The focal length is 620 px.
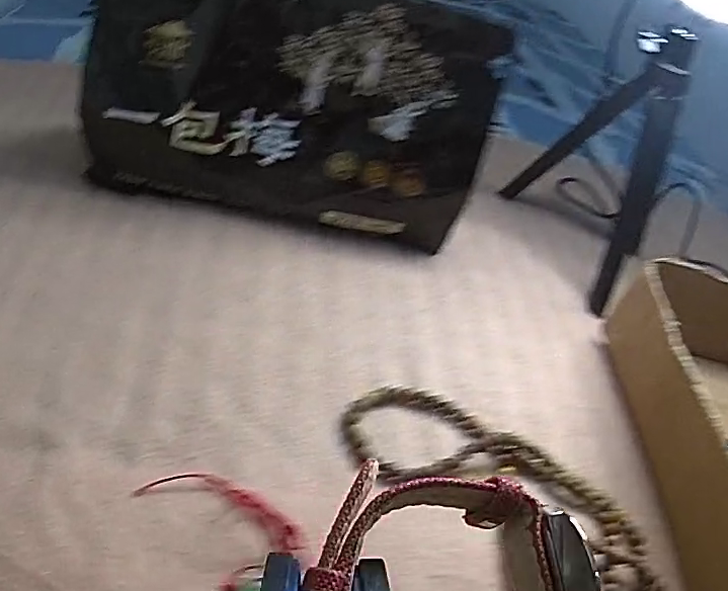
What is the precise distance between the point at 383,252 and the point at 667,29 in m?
0.247

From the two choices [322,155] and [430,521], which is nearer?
[430,521]

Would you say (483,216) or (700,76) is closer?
(483,216)

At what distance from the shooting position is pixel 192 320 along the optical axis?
298 millimetres

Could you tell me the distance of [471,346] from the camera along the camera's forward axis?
1.117ft

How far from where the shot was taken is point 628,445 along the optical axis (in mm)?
317

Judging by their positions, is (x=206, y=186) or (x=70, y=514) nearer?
(x=70, y=514)

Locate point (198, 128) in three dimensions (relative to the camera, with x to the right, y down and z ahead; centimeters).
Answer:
(-9.2, -9.9, 34.4)

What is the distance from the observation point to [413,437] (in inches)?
11.05

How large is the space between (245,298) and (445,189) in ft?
0.439

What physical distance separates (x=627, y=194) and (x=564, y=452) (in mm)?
195

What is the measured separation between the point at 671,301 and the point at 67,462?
0.355 metres

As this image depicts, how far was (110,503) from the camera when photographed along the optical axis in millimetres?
215

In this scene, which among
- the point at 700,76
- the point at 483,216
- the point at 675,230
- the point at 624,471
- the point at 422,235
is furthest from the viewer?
the point at 700,76

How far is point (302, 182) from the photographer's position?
364 millimetres

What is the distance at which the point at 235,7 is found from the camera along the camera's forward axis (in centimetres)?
31.4

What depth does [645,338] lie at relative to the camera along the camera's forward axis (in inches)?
12.81

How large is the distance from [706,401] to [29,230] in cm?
36.4

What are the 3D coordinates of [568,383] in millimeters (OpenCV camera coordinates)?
(117, 46, 341)

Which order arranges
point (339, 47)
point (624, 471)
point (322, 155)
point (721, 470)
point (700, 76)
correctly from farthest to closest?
point (700, 76), point (322, 155), point (339, 47), point (624, 471), point (721, 470)

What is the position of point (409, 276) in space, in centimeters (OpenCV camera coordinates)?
(2.7, -1.2, 37.3)

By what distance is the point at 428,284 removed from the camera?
37.2 centimetres

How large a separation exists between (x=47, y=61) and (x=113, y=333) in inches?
13.82
